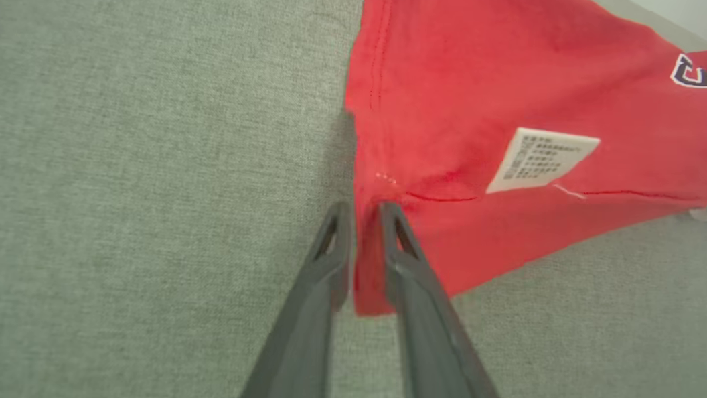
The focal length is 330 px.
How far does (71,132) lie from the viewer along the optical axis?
0.12 metres

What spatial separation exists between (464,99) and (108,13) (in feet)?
0.59

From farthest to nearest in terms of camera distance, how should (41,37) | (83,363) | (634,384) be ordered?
(634,384) → (41,37) → (83,363)

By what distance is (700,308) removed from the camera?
0.20 m

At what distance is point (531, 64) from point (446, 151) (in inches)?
3.43

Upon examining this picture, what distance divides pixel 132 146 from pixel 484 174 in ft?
0.53

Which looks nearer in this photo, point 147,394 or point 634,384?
point 147,394

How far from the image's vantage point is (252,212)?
0.435 ft

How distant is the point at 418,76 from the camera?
18.0 centimetres

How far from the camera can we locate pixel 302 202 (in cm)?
14.0

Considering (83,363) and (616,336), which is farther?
(616,336)

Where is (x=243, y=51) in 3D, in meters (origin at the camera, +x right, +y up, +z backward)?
(-0.053, 0.071, -0.155)

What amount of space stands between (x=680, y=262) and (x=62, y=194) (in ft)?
1.11

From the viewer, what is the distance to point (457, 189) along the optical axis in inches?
6.45

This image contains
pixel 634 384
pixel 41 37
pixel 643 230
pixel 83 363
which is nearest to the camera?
pixel 83 363

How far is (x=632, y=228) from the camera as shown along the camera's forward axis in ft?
0.65

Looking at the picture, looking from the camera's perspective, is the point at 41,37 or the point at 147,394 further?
the point at 41,37

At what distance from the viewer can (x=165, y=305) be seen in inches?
4.53

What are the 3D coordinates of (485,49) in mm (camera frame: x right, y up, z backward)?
(79, 89, -192)

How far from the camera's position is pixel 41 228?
0.361ft

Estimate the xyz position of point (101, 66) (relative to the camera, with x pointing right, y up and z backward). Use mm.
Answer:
(-106, 56, -133)

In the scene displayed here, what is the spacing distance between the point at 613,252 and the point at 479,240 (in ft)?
0.32

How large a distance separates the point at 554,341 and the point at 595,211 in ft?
0.26
